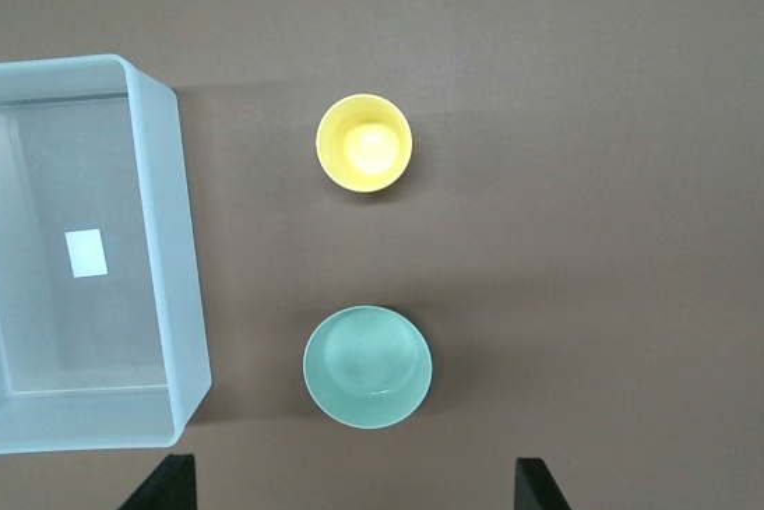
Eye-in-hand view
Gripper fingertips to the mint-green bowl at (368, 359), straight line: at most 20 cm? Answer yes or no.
No.
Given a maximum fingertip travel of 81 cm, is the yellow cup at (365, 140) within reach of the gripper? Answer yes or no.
Yes.
